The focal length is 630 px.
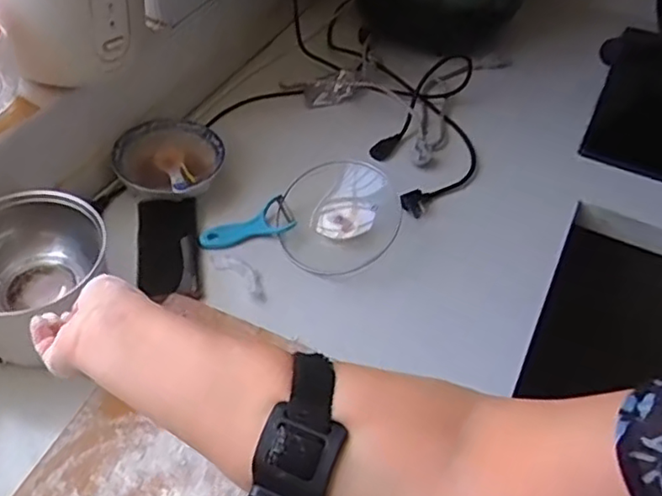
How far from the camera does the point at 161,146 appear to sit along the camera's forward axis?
2.905ft

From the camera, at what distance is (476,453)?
26.8 centimetres

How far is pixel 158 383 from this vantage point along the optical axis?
1.089 feet

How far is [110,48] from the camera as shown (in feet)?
2.345

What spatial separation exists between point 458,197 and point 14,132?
0.602m

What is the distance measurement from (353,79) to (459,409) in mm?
841

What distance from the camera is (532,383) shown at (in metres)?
0.858

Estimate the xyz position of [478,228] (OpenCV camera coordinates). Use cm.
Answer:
(20.5, -2.9, 93.1)

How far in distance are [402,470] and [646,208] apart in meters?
0.818

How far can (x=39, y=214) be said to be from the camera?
667mm

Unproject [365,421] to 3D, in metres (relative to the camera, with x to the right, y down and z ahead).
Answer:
(0.015, 0.078, 0.291)

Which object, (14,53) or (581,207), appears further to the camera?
(581,207)

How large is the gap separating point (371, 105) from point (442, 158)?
0.156 m

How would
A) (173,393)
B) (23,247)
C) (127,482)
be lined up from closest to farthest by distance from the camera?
(173,393) < (127,482) < (23,247)

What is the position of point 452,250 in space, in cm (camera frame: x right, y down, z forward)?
(16.4, 0.3, 89.7)

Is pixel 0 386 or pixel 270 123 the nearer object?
pixel 0 386

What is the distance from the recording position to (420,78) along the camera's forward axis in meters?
1.110

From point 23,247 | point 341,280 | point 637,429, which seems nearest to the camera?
point 637,429

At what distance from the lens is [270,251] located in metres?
0.812

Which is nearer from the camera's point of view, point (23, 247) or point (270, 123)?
point (23, 247)

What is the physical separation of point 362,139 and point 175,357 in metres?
0.772

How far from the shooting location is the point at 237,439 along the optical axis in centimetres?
30.7

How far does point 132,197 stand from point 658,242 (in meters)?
0.741
